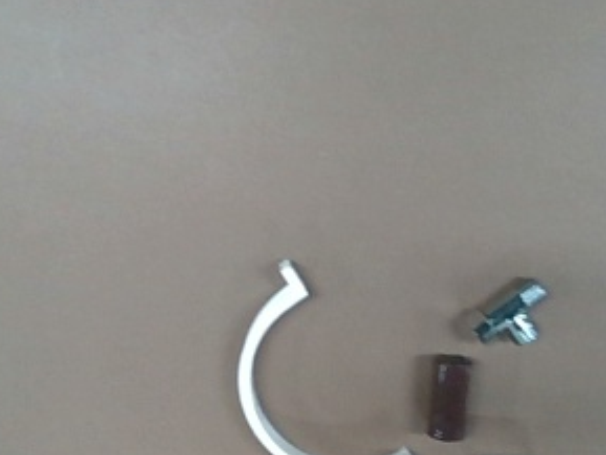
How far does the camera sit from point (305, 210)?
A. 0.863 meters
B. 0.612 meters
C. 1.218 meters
B. 0.612 meters
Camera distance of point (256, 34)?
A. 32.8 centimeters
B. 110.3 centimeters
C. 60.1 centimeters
C. 60.1 centimeters
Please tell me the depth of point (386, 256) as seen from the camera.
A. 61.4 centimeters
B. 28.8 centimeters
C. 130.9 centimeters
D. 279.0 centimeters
A. 61.4 centimeters
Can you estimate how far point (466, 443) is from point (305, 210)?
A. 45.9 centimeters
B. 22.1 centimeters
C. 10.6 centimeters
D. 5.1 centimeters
B. 22.1 centimeters
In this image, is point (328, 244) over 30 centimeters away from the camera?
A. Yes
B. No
A. Yes
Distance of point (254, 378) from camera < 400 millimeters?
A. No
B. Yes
A. No
